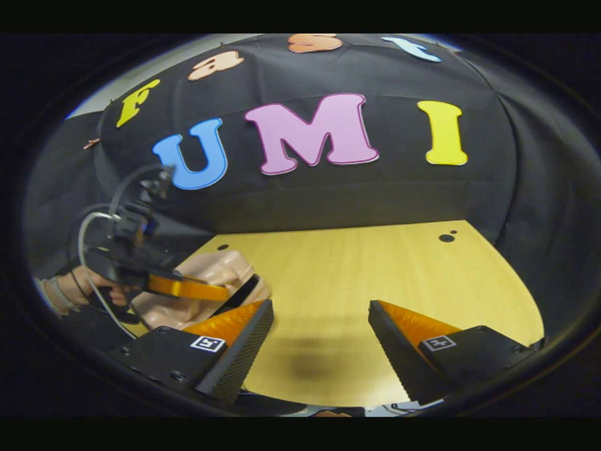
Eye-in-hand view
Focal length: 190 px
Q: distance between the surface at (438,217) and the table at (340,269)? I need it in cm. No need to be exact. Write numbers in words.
fifty centimetres
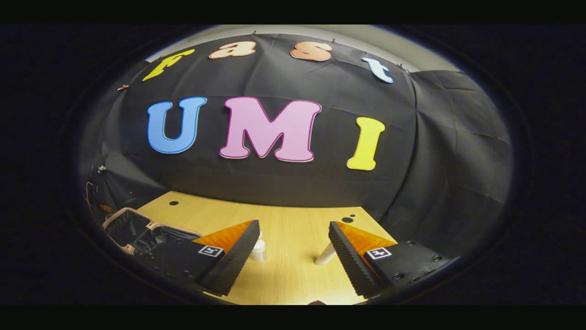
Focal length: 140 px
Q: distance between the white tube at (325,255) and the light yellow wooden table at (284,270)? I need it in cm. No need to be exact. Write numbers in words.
fourteen centimetres
